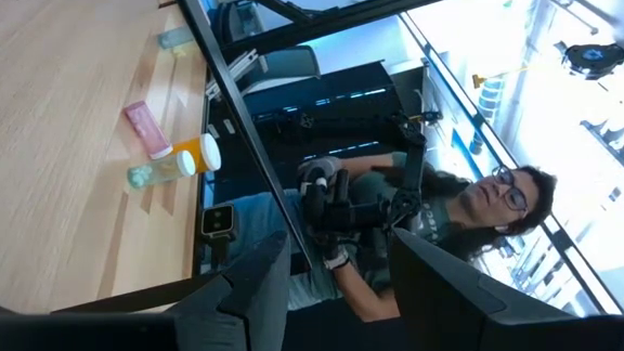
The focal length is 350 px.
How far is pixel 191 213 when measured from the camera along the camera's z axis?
483 millimetres

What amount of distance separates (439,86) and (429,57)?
29.0 centimetres

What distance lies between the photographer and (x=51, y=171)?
0.258 m

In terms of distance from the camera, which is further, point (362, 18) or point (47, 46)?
point (362, 18)

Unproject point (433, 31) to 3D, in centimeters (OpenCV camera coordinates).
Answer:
(119.7, -141.0, 348.8)

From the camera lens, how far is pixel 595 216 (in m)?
2.311

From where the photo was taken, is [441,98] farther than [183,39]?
Yes

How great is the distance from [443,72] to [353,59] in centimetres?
88.8

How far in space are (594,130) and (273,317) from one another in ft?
9.470

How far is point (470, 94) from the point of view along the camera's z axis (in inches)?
131.92

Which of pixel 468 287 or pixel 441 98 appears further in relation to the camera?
pixel 441 98

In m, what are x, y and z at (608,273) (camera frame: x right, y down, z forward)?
(1.879, 0.623, 2.217)

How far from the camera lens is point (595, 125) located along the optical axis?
228.3 cm

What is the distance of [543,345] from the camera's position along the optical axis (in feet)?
0.146

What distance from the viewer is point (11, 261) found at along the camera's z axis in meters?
0.208

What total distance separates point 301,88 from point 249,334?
10.480 ft

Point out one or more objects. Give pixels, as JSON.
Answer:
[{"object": "person", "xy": [433, 203]}]

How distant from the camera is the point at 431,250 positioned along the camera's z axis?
0.288 feet
